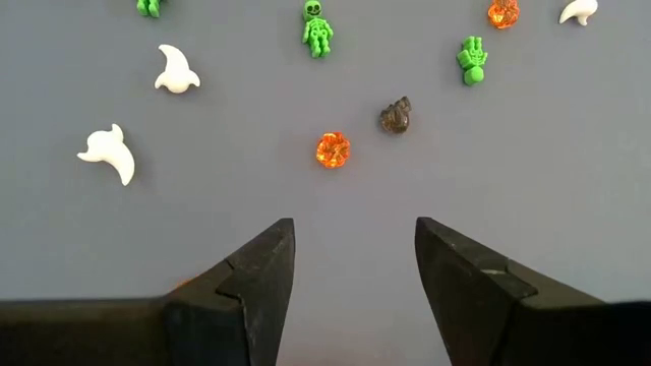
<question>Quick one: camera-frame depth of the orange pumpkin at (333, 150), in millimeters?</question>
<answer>about 215 millimeters</answer>
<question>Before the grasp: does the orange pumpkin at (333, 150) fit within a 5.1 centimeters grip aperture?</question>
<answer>yes</answer>
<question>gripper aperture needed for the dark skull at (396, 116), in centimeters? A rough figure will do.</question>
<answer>about 2 centimeters</answer>
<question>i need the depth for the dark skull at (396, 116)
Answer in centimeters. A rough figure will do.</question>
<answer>about 22 centimeters</answer>
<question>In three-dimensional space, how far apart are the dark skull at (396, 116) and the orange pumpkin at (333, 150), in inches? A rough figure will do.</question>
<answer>about 2 inches</answer>
